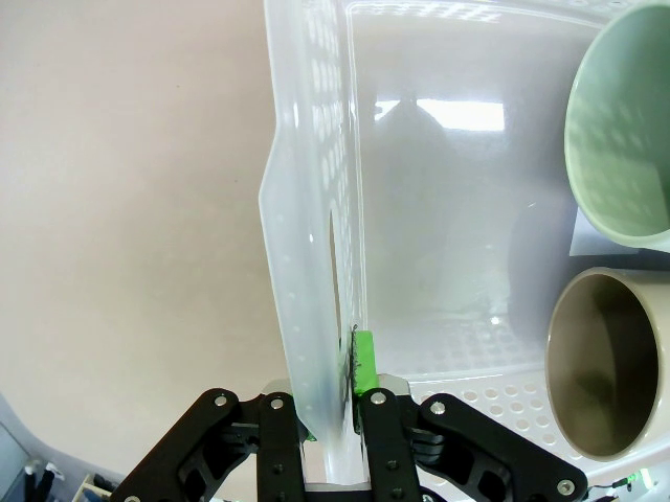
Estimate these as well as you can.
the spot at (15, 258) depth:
21 centimeters
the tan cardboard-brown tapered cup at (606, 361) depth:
19 centimeters
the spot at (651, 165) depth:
15 centimeters
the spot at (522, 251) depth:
19 centimeters
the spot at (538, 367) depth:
22 centimeters
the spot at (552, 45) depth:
15 centimeters
